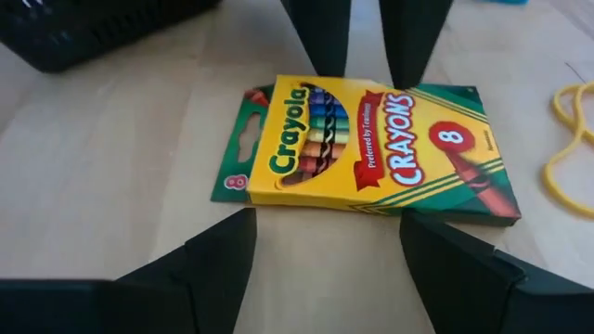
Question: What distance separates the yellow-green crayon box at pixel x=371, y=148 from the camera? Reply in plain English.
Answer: Maybe 12.4 cm.

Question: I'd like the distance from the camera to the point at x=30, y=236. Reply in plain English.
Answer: Somewhere near 12.0 cm.

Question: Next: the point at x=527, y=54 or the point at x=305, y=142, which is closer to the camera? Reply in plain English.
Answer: Closer: the point at x=305, y=142

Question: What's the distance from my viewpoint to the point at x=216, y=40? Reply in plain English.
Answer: Roughly 20.0 cm from the viewpoint.

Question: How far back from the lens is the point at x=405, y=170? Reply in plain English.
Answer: About 11.8 cm from the camera.

